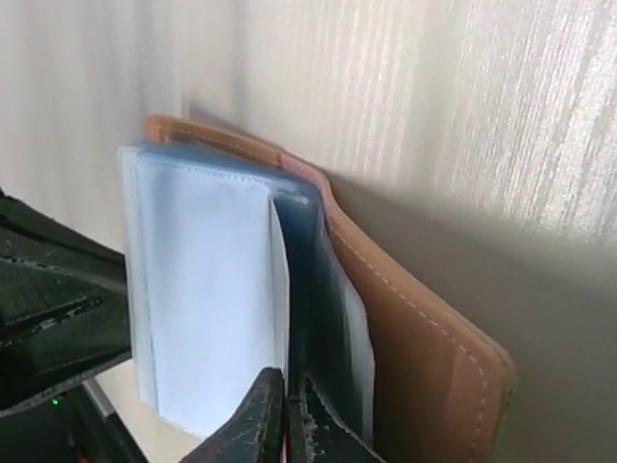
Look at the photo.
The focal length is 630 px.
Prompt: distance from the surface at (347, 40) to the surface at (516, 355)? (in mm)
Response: 75 millimetres

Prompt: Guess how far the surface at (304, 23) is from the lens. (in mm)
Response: 151 millimetres

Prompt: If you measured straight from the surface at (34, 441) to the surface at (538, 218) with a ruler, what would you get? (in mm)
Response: 395 millimetres

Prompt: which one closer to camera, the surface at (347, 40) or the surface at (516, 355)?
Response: the surface at (516, 355)

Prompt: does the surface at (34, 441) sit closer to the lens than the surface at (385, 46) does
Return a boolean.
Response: false

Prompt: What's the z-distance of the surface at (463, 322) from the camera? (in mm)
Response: 120 millimetres

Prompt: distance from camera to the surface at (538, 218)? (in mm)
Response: 108 millimetres

